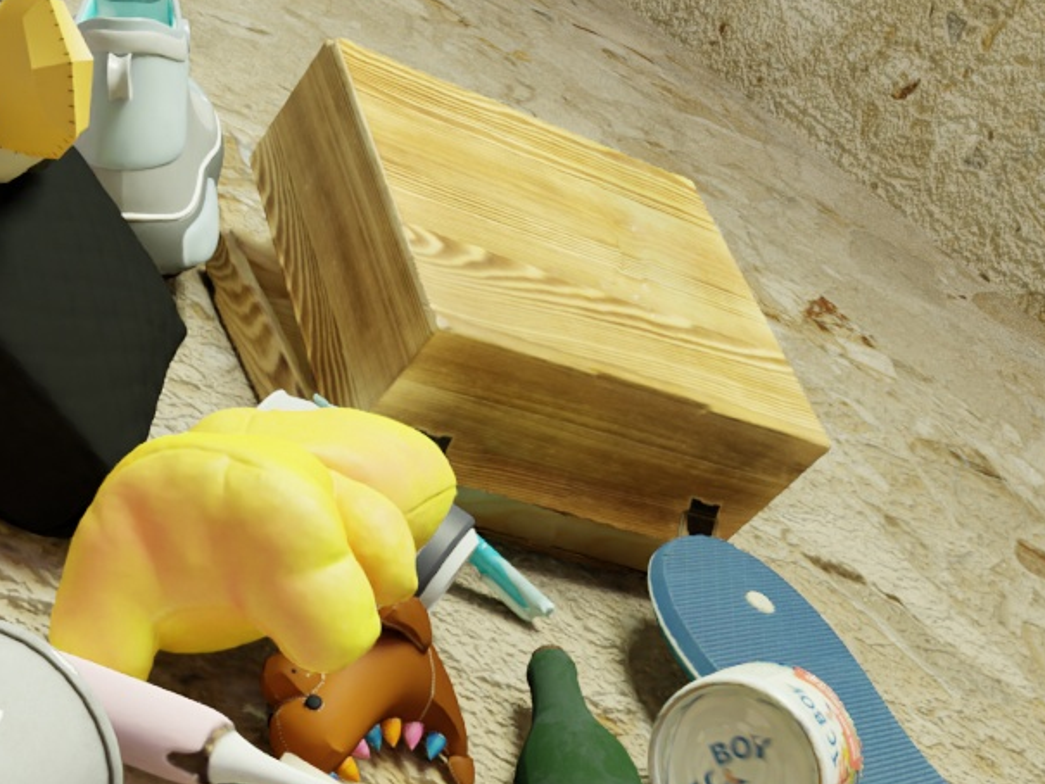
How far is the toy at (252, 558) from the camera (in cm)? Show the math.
Opposite edges: (70, 540), (430, 540)
Actual span ≈ 13.5 cm
Span in pixels = 430 − 70 = 360 px
Focal length ≈ 1580 px
Depth = focal length × actual span / span in pixels = 1580 × 13.5 / 360 = 59.2 cm
